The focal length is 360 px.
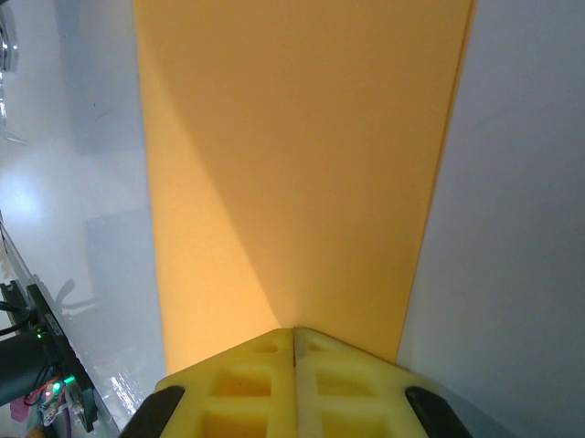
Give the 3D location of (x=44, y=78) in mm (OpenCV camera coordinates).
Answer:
(-145, -83, 209)

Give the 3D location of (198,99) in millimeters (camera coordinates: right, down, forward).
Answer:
(-26, -34, 102)

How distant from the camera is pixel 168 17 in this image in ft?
0.340

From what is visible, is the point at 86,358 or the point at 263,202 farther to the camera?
the point at 86,358

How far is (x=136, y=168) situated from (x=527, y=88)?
13.4 cm

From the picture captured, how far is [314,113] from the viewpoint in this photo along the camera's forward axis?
0.074 metres

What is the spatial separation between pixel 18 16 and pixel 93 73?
121 millimetres

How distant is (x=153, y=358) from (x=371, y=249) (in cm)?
15.8

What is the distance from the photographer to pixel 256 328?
10.8cm

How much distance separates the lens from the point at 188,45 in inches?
3.91

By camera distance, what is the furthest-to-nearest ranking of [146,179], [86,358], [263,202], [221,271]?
1. [86,358]
2. [146,179]
3. [221,271]
4. [263,202]

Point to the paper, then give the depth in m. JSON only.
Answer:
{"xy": [292, 164], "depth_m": 0.081}

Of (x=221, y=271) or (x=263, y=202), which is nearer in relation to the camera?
(x=263, y=202)

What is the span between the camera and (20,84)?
0.843 feet

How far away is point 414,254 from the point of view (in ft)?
0.214

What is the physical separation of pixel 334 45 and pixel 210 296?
0.089 metres

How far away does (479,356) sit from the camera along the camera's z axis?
0.061 meters

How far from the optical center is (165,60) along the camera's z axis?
110mm
